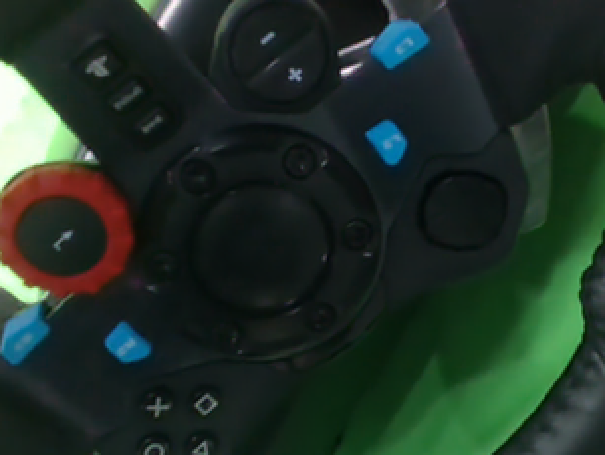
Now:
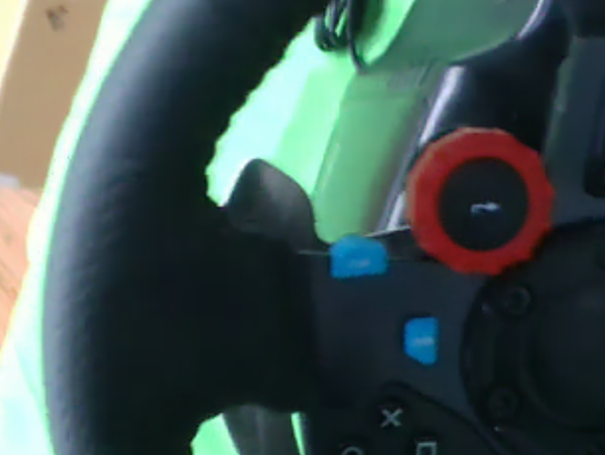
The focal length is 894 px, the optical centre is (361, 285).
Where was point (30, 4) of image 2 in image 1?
out of view
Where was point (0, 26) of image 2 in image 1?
out of view
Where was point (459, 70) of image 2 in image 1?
out of view
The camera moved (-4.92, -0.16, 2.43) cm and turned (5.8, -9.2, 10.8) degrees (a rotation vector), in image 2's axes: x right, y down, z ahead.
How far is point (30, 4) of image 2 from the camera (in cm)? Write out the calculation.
Same point in image 1: out of view, so can't triangulate
Depth by eye: about 156.7 cm
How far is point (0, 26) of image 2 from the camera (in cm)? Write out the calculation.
Same point in image 1: out of view, so can't triangulate
Depth by eye: about 160.9 cm
